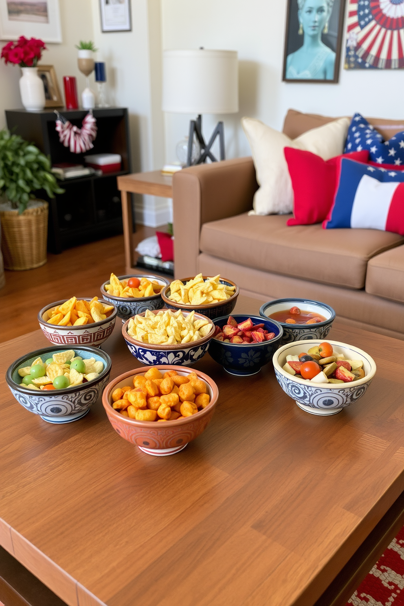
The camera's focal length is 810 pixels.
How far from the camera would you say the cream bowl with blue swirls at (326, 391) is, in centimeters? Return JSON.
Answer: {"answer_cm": 126}
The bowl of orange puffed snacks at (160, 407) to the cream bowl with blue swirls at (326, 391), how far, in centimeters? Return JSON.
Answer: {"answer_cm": 26}
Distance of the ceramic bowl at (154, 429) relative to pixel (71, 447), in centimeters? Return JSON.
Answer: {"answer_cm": 16}
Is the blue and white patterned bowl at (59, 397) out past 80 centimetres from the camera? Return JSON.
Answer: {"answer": true}
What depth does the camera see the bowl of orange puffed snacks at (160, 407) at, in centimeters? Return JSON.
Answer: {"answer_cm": 119}
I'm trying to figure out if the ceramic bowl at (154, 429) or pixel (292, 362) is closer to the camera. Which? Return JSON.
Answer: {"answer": "ceramic bowl at (154, 429)"}
